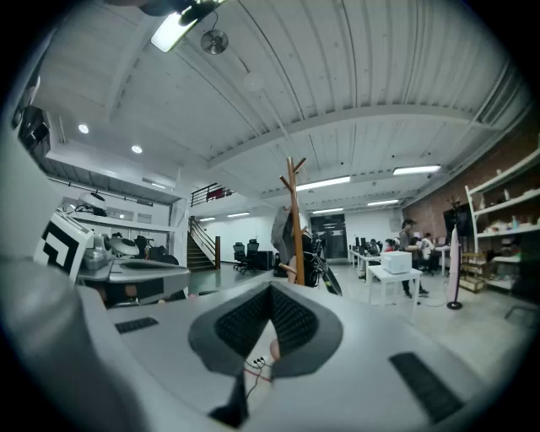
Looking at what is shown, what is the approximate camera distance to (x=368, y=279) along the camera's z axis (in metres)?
2.552

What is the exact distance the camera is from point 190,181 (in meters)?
1.985

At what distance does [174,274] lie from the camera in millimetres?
122

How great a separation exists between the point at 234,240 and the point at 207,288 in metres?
2.676

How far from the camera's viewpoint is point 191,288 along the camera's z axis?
2.545 m

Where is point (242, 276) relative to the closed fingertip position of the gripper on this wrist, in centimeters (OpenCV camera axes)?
(-88.5, 175.2, 360.2)

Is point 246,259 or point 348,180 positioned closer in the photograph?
point 348,180

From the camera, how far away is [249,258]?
430.8 centimetres

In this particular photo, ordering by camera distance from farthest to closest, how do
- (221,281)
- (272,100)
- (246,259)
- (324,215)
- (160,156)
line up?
(324,215) → (246,259) → (221,281) → (160,156) → (272,100)

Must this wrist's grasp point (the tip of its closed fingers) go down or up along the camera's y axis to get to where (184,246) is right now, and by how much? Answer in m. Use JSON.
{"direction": "down", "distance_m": 0.358}

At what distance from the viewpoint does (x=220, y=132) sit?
1.599 metres

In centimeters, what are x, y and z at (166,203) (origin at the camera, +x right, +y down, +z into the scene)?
(-157.9, -22.0, 160.2)

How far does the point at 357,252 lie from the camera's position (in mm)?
3791

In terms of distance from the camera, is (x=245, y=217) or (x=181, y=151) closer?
(x=181, y=151)

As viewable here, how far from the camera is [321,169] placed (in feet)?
8.683

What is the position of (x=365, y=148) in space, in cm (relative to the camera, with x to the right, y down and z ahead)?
(173.2, -127.4, 185.3)

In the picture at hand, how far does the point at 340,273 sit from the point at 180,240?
4.543m

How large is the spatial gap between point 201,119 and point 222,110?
0.337 metres

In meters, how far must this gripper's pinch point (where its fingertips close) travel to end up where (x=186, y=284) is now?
0.113

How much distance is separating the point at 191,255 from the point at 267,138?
14.540ft

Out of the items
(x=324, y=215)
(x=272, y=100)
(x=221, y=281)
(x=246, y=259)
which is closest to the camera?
(x=272, y=100)

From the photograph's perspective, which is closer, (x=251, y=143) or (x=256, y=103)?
(x=256, y=103)

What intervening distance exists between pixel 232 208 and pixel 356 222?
4975 mm

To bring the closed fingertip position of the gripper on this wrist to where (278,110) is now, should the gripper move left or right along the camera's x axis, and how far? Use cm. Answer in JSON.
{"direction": "right", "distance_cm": 10.3}

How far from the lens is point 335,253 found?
15.728ft

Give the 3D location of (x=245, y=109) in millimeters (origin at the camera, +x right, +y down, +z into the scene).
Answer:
(-323, -1347, 1274)

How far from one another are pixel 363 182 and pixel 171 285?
12.658ft
